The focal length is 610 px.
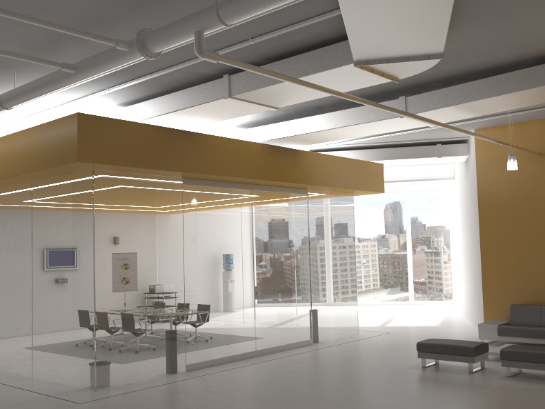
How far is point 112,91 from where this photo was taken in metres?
9.35

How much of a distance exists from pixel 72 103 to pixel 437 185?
14390 millimetres

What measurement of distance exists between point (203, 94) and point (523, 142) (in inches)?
285

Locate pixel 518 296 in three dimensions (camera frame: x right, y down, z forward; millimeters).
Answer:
(5084, 1896, 12507)

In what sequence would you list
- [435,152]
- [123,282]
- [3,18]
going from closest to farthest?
[3,18] < [123,282] < [435,152]

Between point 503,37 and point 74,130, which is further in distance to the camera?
point 74,130

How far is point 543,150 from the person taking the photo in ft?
40.4

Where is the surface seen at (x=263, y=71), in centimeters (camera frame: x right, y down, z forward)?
(-9, -134, 620)

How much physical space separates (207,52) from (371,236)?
16.7 metres

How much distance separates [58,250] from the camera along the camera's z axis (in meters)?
9.81

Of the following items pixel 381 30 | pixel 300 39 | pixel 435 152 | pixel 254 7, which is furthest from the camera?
pixel 435 152

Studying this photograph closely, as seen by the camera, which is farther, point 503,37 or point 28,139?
point 28,139

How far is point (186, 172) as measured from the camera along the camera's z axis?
9.97 metres

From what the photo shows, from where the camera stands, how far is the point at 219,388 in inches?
350

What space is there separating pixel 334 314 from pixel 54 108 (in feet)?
23.5

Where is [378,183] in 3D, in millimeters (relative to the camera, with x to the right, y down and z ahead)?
(2480, -500, 14277)

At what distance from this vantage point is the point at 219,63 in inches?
323

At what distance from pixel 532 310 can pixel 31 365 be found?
9319 mm

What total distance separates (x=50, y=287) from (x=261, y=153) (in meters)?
4.31

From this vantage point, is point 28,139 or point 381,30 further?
point 28,139

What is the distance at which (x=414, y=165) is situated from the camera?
18.7 metres

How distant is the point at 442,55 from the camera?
6.85 m

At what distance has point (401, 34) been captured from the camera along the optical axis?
20.2 ft
